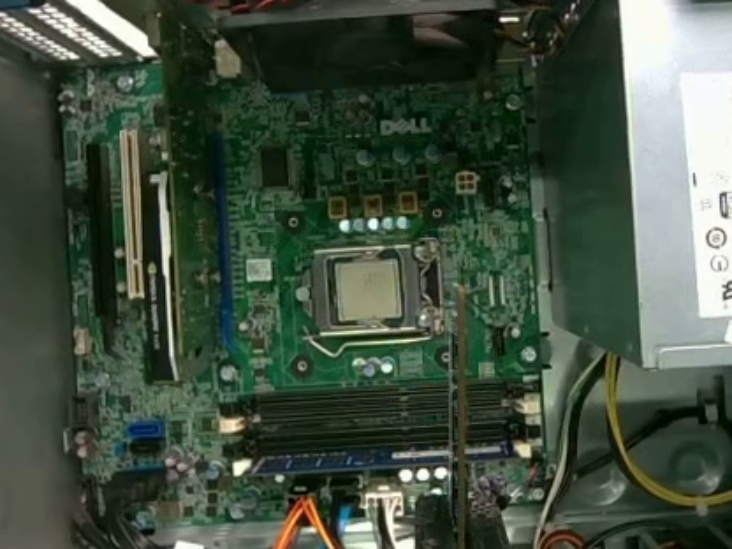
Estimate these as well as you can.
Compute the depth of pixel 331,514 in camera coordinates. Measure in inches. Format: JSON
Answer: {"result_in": 13.2}
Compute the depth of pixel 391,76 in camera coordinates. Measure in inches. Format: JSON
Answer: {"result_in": 11.7}
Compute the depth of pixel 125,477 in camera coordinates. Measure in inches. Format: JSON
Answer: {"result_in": 13.9}
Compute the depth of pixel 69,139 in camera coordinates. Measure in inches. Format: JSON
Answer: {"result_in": 14.7}
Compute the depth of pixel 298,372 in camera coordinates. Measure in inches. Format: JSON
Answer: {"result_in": 14.5}
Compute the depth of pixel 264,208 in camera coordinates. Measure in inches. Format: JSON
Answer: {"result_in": 14.5}
